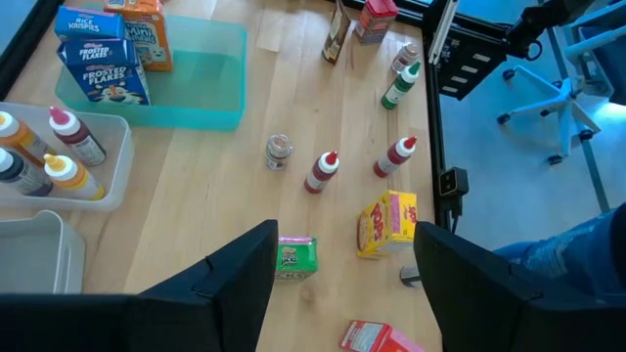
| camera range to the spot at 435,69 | 72.3 cm |
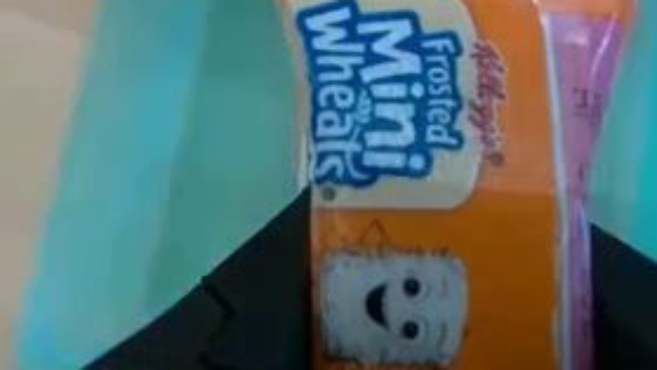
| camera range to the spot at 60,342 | 30.7 cm |
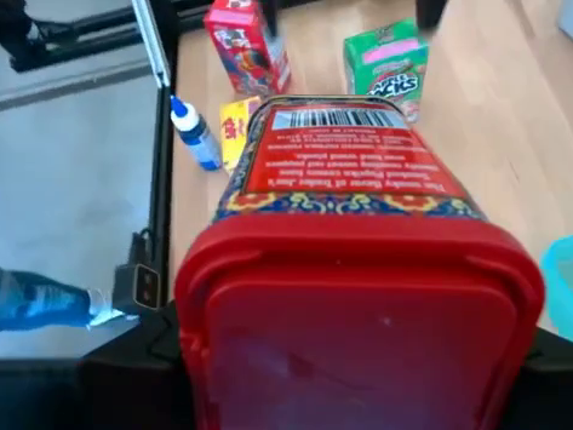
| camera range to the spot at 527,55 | 48.2 cm |
